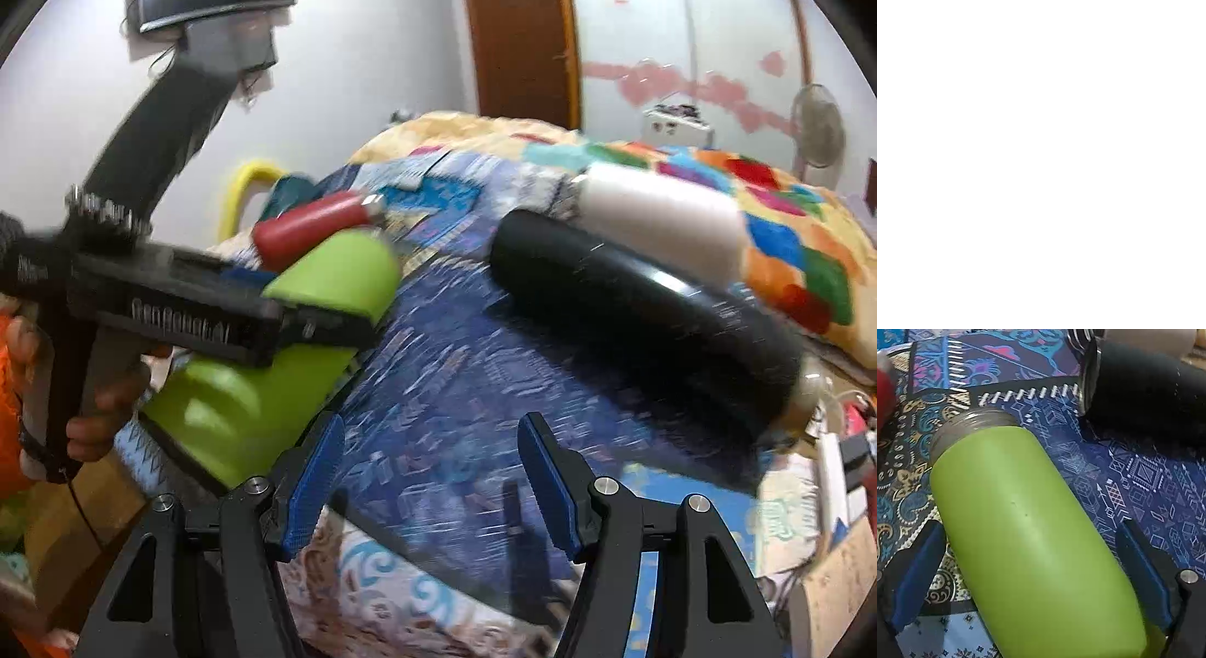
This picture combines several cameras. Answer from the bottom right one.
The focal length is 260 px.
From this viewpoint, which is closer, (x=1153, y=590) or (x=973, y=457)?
(x=1153, y=590)

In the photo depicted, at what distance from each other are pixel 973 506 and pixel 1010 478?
0.75 inches

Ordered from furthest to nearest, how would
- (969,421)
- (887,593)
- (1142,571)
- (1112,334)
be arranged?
(1112,334)
(969,421)
(1142,571)
(887,593)

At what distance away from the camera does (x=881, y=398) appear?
138 mm

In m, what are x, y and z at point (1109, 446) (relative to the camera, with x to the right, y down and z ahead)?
(0.051, -0.034, 0.187)

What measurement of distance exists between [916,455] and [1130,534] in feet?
0.467

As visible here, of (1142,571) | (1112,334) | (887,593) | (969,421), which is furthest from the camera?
(1112,334)

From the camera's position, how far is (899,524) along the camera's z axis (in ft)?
0.456

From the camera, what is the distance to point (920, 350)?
0.689 ft

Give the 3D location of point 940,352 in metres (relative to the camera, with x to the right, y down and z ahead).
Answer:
(-0.101, -0.138, 0.215)

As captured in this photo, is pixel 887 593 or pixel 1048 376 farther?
pixel 1048 376

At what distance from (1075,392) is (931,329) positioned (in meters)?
0.294

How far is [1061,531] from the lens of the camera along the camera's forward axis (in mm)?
97

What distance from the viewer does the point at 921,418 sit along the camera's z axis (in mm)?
173

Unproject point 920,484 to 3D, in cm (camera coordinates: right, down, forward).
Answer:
(-7.7, -0.4, 15.2)

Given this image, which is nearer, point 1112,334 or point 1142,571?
point 1142,571

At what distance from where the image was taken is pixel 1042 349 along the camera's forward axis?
235 mm

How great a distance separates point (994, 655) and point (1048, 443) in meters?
0.142

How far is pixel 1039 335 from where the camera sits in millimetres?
246

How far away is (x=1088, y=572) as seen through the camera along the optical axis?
9.0cm

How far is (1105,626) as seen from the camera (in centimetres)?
7.9

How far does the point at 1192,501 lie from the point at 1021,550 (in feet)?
0.506
